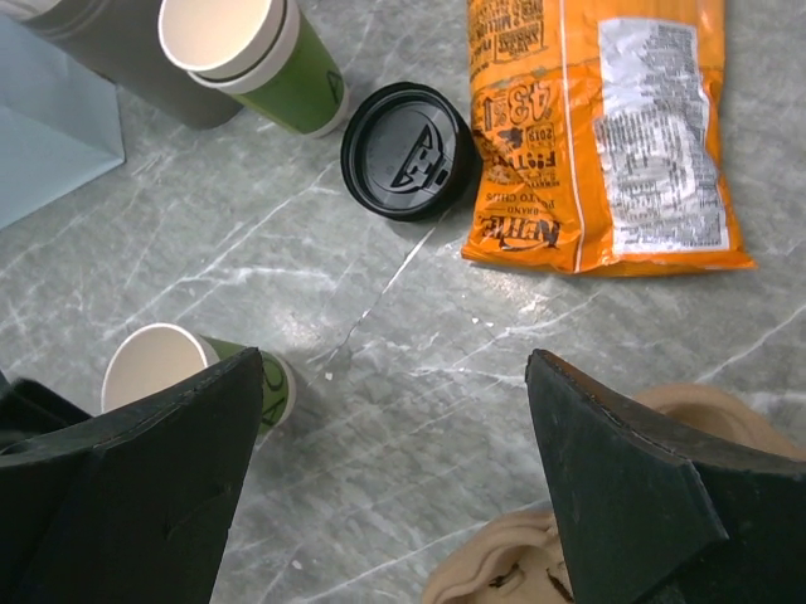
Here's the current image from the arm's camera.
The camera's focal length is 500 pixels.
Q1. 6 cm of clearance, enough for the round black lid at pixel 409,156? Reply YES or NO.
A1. NO.

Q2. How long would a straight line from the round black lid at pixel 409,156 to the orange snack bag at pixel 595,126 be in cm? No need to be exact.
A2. 12 cm.

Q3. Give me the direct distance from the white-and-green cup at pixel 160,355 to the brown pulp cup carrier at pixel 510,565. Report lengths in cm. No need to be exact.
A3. 25 cm.

